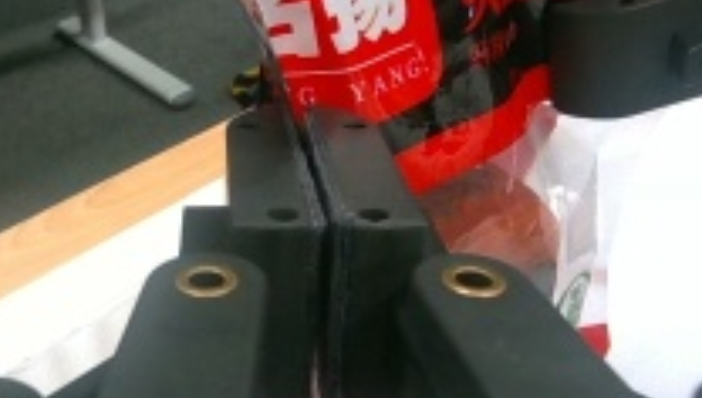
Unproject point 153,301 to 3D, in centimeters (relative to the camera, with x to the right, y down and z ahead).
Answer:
(-2.0, 1.0, 7.2)

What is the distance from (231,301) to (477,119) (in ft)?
0.259

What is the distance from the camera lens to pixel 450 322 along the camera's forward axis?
2.82 inches

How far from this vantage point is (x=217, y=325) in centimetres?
6.9

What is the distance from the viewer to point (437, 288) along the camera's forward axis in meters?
0.077

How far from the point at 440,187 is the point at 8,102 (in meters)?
1.683

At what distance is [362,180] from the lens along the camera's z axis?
93mm

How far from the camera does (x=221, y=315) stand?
0.233 ft

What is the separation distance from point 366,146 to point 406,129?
0.103 ft

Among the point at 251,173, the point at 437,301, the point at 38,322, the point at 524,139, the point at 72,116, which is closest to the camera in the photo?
the point at 437,301

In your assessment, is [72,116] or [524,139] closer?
[524,139]

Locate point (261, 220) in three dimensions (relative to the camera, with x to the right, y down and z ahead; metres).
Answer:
(-0.011, 0.003, 0.084)

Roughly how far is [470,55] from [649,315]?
26.4 centimetres

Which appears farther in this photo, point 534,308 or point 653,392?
point 653,392

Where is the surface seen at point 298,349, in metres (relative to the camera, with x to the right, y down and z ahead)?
(-0.006, 0.018, 0.088)

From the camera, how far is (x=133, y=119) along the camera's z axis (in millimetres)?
1602

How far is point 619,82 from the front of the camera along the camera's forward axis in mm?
139

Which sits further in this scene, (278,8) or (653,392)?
(653,392)

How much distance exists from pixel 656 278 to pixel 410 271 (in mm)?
325

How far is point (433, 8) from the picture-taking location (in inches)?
4.90

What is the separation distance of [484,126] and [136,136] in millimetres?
1498

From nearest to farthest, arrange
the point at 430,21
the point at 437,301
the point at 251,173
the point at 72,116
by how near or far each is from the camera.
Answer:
the point at 437,301
the point at 251,173
the point at 430,21
the point at 72,116

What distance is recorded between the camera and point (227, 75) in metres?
1.794
